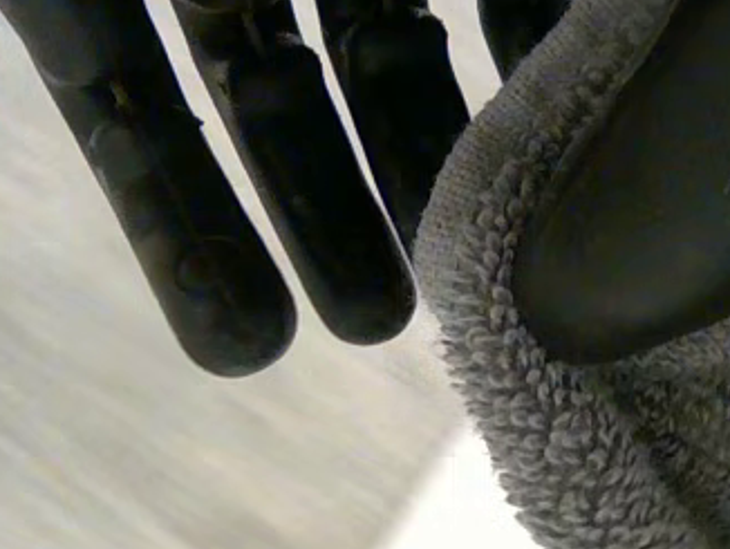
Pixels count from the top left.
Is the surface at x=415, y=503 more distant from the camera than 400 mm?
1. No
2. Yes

2.

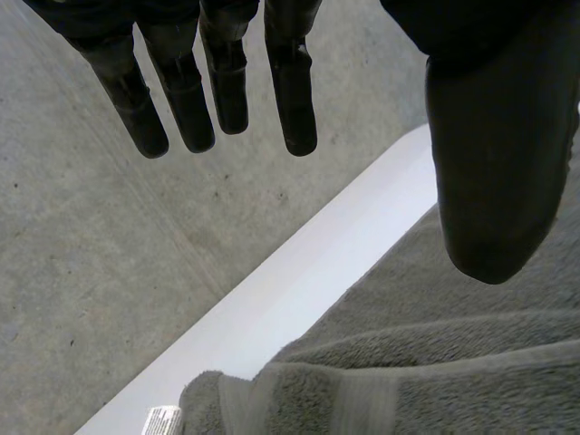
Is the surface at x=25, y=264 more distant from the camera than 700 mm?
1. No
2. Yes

1.

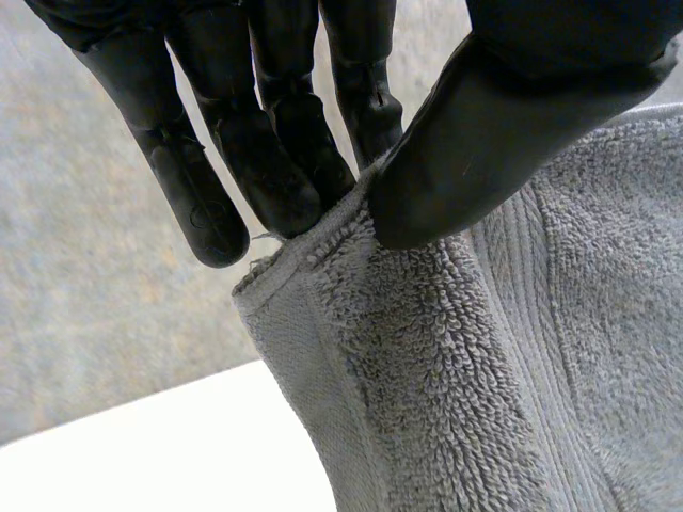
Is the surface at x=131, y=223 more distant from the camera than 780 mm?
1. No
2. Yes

1.

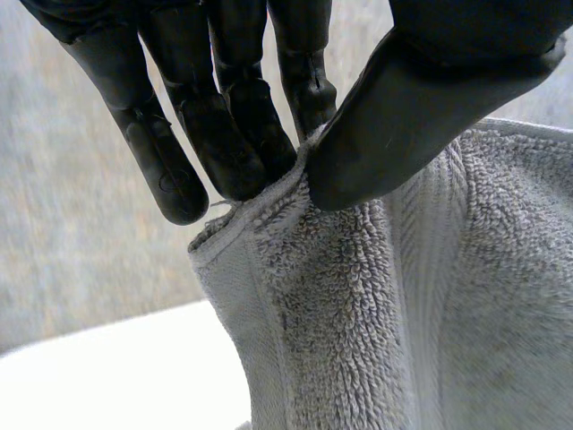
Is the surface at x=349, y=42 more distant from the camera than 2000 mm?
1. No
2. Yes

1.

